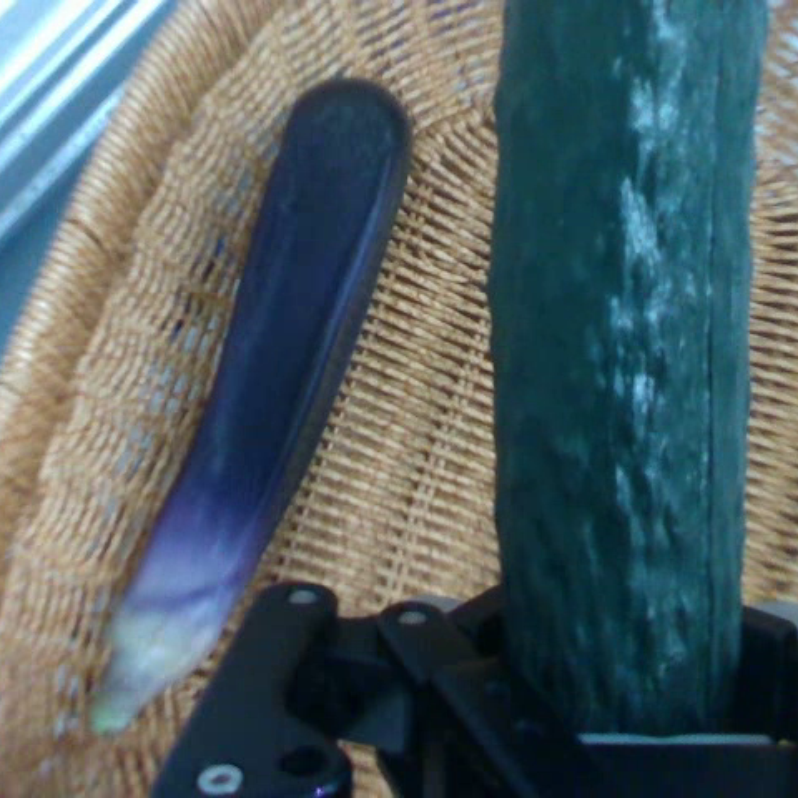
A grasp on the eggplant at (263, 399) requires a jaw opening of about 1.3 inches.
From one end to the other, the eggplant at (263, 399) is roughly 7.0 inches.
